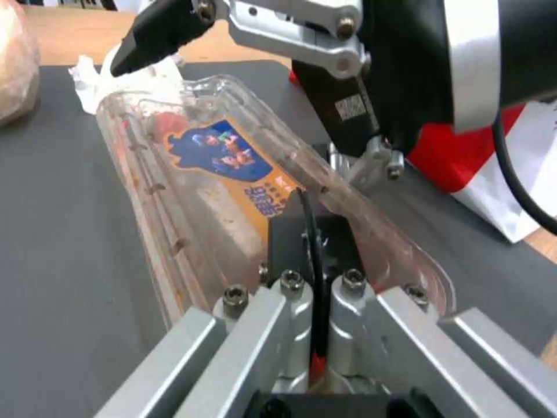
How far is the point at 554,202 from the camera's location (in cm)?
19.6

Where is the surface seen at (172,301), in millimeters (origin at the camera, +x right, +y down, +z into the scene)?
(-51, 34, 137)

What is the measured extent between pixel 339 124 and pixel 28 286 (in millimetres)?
153

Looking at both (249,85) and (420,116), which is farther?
(249,85)

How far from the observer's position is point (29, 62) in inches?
8.01

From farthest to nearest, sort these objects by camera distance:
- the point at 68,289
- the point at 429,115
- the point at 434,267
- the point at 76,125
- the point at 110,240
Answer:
the point at 76,125, the point at 434,267, the point at 110,240, the point at 68,289, the point at 429,115

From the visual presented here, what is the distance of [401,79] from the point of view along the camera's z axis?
100 millimetres

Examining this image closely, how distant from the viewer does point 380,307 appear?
0.080 m

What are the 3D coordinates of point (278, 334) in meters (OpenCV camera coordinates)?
(0.000, 0.027, 0.080)

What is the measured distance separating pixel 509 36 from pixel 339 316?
0.255 ft

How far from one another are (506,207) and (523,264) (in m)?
0.033

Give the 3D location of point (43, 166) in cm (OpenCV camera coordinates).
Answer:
(-15.5, -2.0, 18.5)

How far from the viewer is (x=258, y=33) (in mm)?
88

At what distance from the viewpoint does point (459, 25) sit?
0.265 ft

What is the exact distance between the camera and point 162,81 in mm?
268

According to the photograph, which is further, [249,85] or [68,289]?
[249,85]

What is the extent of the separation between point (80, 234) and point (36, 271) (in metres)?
0.024

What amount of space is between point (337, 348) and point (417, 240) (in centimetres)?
13.0

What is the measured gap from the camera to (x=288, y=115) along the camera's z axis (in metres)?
0.303

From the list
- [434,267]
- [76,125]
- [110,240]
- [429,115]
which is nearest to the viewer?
[429,115]

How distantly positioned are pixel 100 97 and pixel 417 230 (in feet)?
0.884

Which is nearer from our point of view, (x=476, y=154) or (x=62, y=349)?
(x=62, y=349)

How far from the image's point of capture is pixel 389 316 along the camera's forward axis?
0.253 ft
